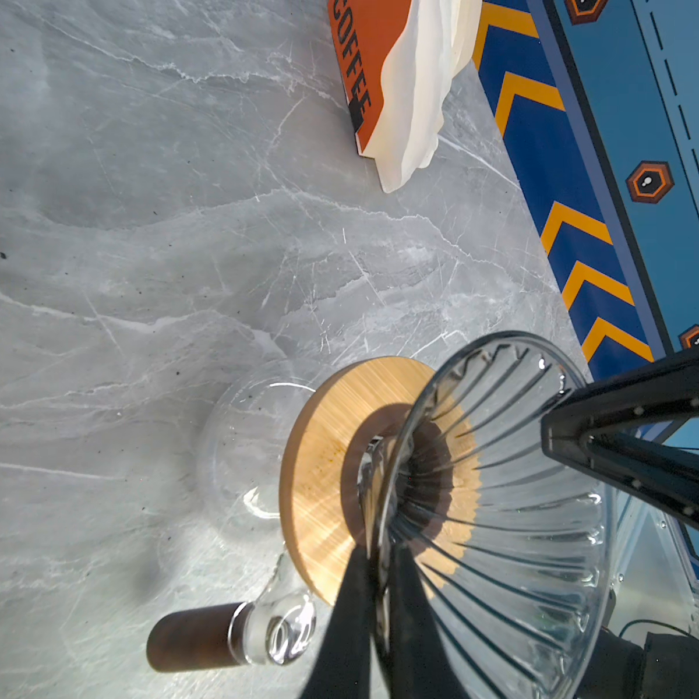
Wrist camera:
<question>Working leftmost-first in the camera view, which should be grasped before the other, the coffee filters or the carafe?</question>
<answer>the carafe</answer>
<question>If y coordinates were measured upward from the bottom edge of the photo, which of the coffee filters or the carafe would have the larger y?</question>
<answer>the coffee filters</answer>
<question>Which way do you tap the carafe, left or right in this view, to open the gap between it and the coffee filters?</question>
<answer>left</answer>
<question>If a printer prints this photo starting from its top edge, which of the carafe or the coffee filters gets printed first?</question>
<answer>the coffee filters</answer>
